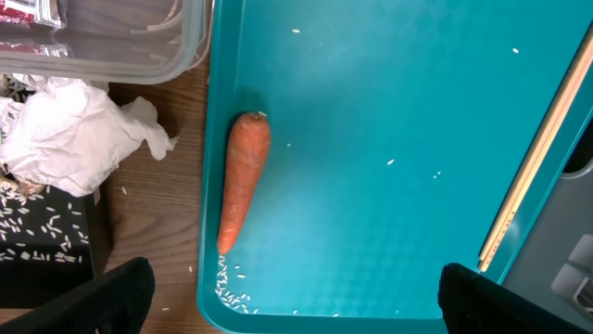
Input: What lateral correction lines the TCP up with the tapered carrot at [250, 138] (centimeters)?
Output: 3.1cm to the left.
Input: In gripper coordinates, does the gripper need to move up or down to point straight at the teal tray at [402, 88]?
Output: Up.
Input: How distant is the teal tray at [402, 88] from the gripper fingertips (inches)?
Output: Around 7.3in.
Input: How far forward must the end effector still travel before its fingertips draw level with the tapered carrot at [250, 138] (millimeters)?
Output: Around 124mm.
